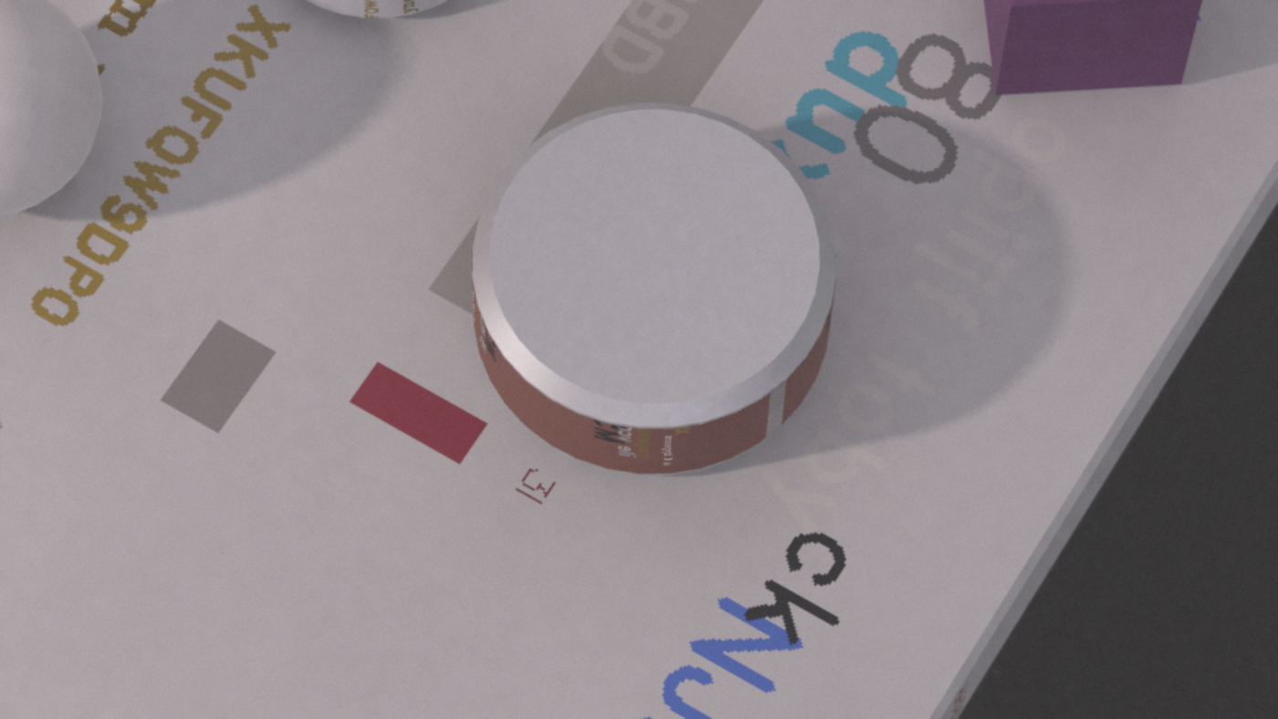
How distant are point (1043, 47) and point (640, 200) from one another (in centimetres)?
10.9

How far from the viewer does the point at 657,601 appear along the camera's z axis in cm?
108.8

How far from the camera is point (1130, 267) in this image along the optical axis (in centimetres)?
112.7

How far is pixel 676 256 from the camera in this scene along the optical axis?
42.81 inches

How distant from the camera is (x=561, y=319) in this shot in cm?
108.0

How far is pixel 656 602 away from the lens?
3.568 feet

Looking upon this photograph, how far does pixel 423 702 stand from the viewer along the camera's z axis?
3.529 ft

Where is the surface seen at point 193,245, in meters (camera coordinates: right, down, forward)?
(-0.107, -0.027, 1.126)

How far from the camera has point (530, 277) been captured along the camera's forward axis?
3.557 ft

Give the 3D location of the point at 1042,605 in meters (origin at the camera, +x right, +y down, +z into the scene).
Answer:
(0.159, 0.097, 1.842)

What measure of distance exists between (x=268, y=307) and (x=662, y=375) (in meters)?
0.10

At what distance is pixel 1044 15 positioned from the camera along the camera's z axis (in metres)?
1.11

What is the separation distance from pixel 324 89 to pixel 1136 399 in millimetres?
212

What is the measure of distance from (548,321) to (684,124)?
61 millimetres

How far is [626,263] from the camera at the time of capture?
3.564ft

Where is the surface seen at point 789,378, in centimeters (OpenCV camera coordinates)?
(3.5, 0.4, 108.1)

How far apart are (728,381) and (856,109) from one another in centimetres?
10.3

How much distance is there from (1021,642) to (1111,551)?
0.177ft
